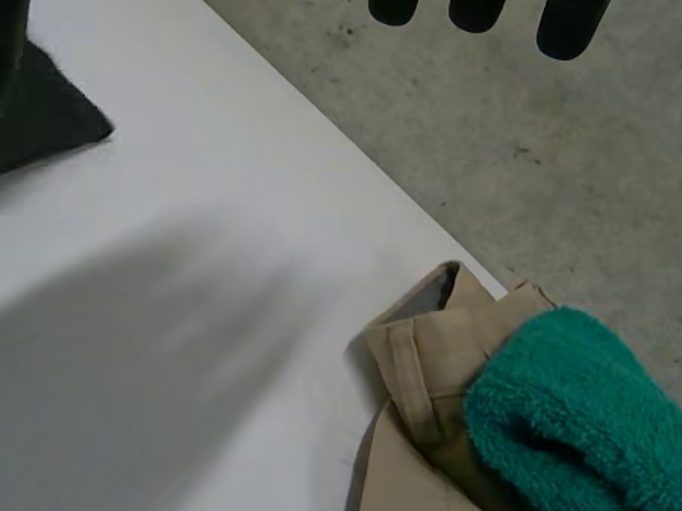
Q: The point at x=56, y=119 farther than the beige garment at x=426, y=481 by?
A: 4.0 cm
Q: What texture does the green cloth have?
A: Fluffy, like terry towelling
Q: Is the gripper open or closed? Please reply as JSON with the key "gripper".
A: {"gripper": "open"}
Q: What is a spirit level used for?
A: It is used to check whether a surface is perfectly horizontal or vertical.
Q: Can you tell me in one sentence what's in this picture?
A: A tan garment with a fluffy green cloth on it lies near the edge of a white surface, with a dark piece of material at the left, dark fingertips at the top and a grey floor beyond.
